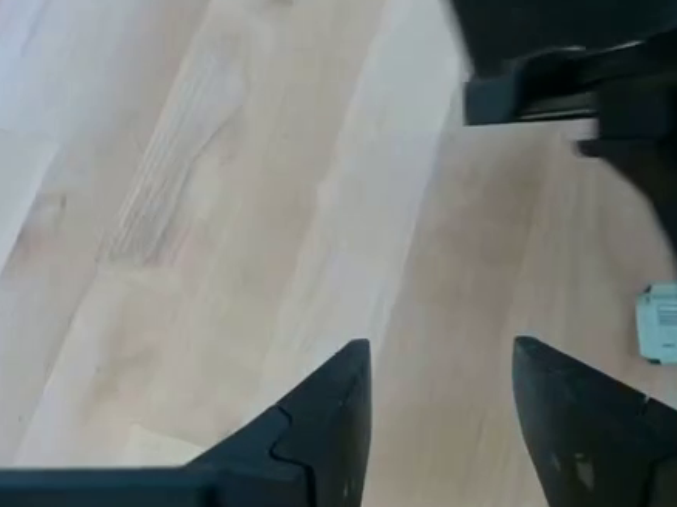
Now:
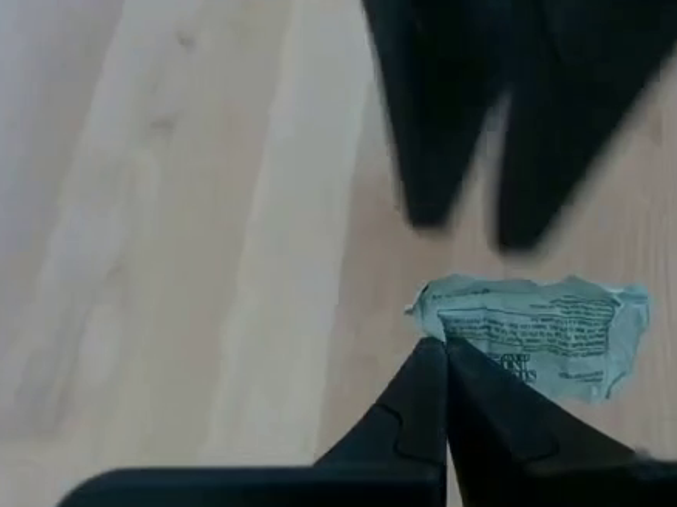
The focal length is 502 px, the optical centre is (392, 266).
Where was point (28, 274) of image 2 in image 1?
[146, 121]
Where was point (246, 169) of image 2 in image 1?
[355, 45]
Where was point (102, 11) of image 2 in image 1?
out of view
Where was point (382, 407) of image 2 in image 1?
on the gripper
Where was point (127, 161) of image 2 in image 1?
[244, 29]
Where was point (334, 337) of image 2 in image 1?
[423, 205]
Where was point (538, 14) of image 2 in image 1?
moved
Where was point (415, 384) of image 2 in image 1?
on the gripper
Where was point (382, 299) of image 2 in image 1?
[474, 175]
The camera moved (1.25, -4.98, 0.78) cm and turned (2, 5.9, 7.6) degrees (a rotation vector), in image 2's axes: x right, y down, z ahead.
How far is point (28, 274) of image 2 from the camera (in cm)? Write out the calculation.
Same point in image 1: (146, 121)
Lens distortion: small
With the camera's turn undone = (146, 121) rotated by (-2, -5.9, -7.6) degrees = (64, 171)
Disparity in y = 171 − 274 = -103 px
Pixels from centre = 171 − 266 = -95 px
Depth = (focal length × move down − pixels from centre × move ahead) ÷ disparity = (502 × (-4.98) − (-95) × 0.78) ÷ (-103) = (-2499.96 − (-74.1)) ÷ (-103) = -2425.86 ÷ (-103) = 23.6 cm
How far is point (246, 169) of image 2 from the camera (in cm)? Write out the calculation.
Same point in image 1: (355, 45)
Lens distortion: small
With the camera's turn undone = (355, 45) rotated by (-2, -5.9, -7.6) degrees = (276, 72)
Disparity in y = 72 − 169 = -97 px
Pixels from centre = 72 − 266 = -194 px
Depth = (focal length × move down − pixels from centre × move ahead) ÷ disparity = (502 × (-4.98) − (-194) × 0.78) ÷ (-97) = (-2499.96 − (-151.32)) ÷ (-97) = -2348.64 ÷ (-97) = 24.2 cm
